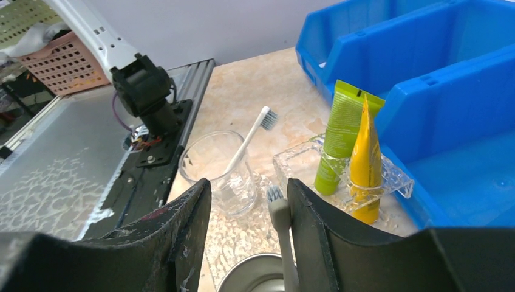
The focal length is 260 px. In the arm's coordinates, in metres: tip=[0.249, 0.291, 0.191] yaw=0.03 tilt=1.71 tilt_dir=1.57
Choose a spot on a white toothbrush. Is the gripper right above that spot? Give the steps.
White toothbrush: at (277, 203)
Where the gripper would land: (279, 259)
Offset right in the image ≈ 0.015 m
Offset up in the image ≈ -0.016 m, ignoring height (the point only appears above the landing spot because of the viewpoint)
Image right, in the arm's axes = (cos(yaw), sin(yaw)) = (cos(0.03), sin(0.03)) = (1.000, 0.030)
Image up, in the arm's axes = (-sin(yaw), cos(yaw)) = (-0.030, 1.000)
Move = offset right × image right + offset up × image up = 0.015 × (1.000, 0.030) + (-0.016) × (-0.030, 1.000) = (0.015, -0.016) m
New position = tip + move = (0.249, 0.291) + (0.015, -0.016) = (0.264, 0.275) m
Length of the move = √(0.015² + (-0.016)²) = 0.022 m
Lined up (within 0.02 m)? 0.022 ≥ 0.02, so no
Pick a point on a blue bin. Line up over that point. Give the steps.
Blue bin: at (436, 33)
Where the gripper would land: (279, 259)
Offset right in the image ≈ 0.264 m
Offset up in the image ≈ 0.307 m
Image right, in the arm's axes = (cos(yaw), sin(yaw)) = (cos(0.03), sin(0.03)) = (1.000, 0.030)
Image up, in the arm's axes = (-sin(yaw), cos(yaw)) = (-0.030, 1.000)
Move = offset right × image right + offset up × image up = 0.264 × (1.000, 0.030) + 0.307 × (-0.030, 1.000) = (0.255, 0.315) m
New position = tip + move = (0.249, 0.291) + (0.255, 0.315) = (0.504, 0.606) m
Length of the move = √(0.255² + 0.315²) = 0.405 m
Lined up before moving (within 0.02 m)? 0.405 ≥ 0.02, so no
